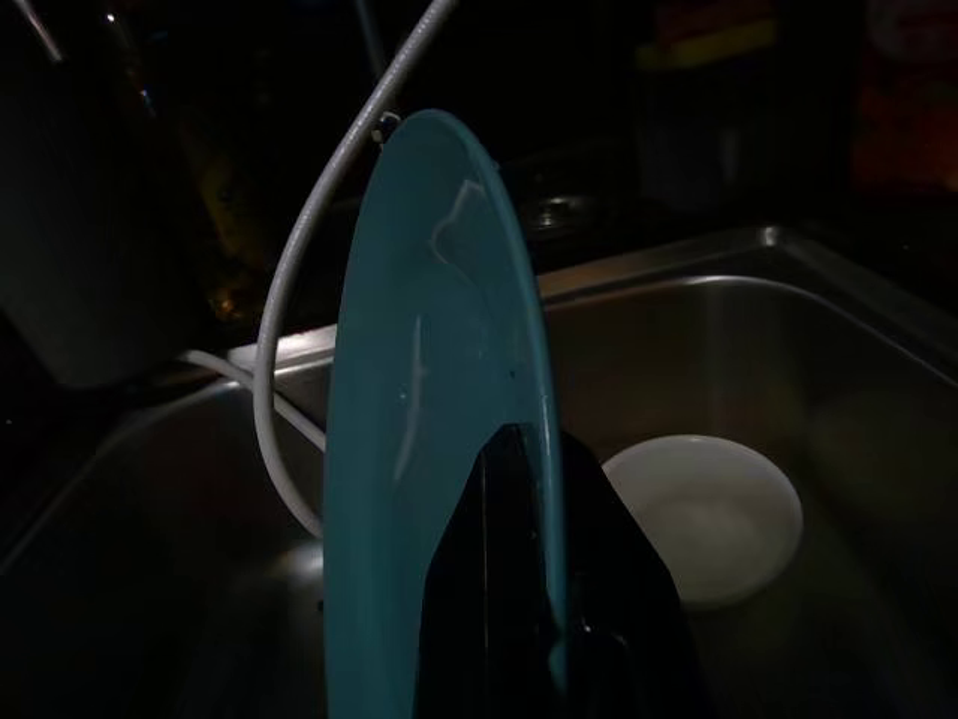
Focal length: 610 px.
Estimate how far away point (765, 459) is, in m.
0.432
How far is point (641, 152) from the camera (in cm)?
48.7
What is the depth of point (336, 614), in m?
0.211
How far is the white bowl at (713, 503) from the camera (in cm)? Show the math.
True size ≈ 12.8 cm
Edge pixels: (672, 436), (763, 586)
Size in the image = √((763 - 672)² + (586 - 436)²) = 175 px
Depth = focal length × true size / size in the image = 610 × 12.8 / 175 = 44.6 cm
